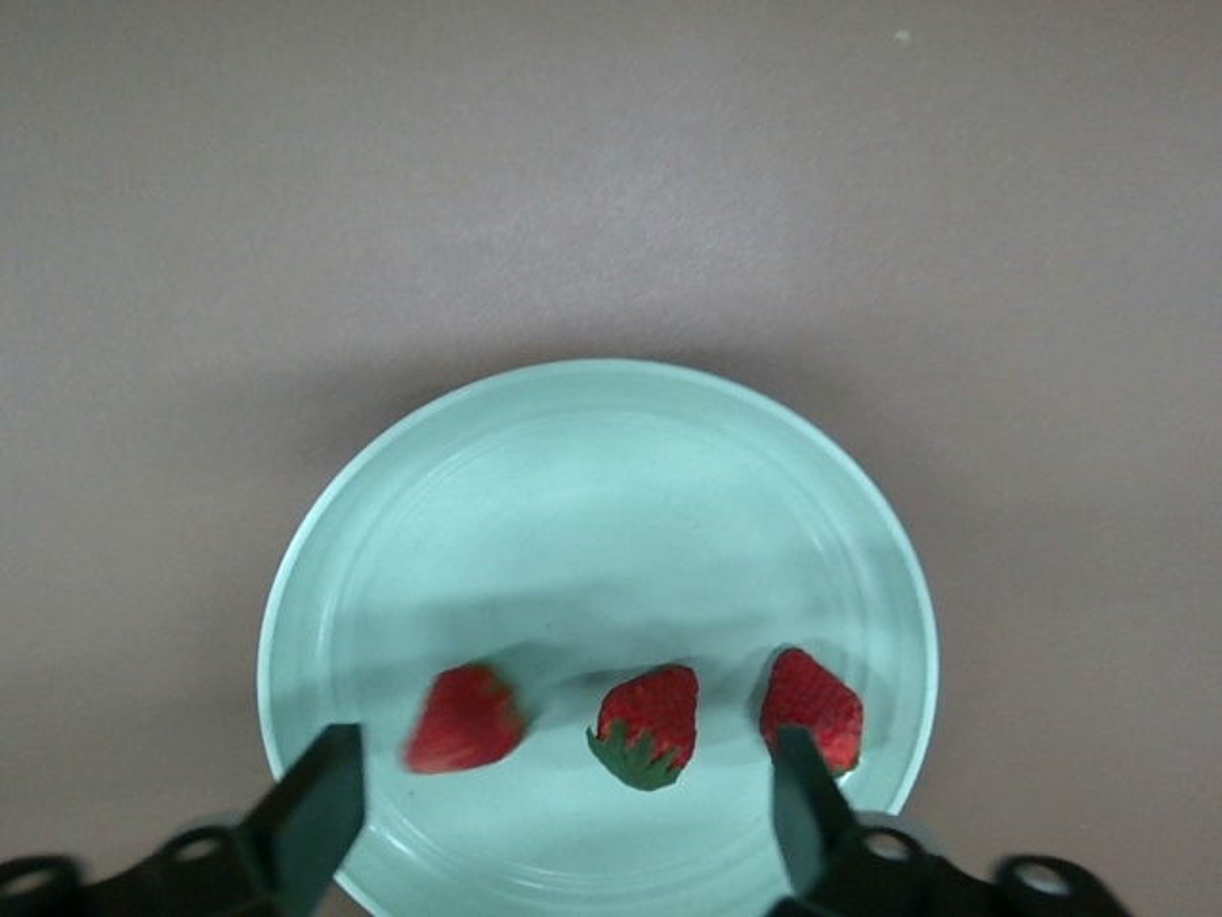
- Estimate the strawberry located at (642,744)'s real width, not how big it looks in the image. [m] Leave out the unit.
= 0.029
